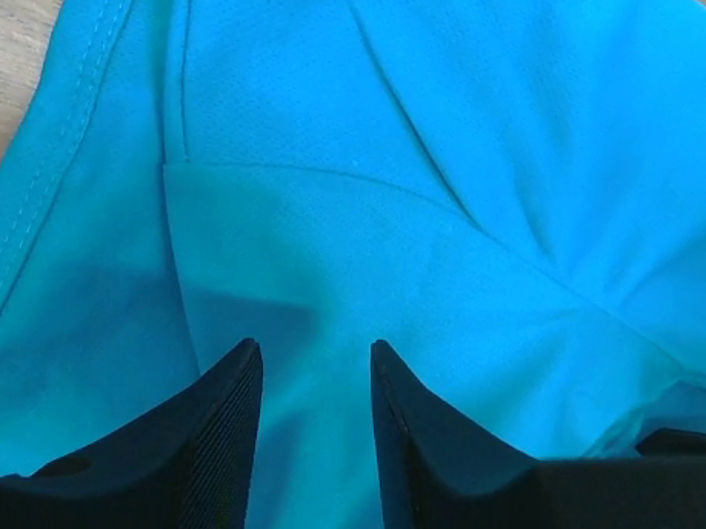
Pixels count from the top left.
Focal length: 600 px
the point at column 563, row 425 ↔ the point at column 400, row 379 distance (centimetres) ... 9.5
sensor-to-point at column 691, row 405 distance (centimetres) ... 21.5
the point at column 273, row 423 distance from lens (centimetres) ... 16.4
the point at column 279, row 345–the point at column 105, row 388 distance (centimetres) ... 4.6
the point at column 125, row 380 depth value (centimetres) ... 15.2
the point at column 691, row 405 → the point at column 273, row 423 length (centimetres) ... 15.2
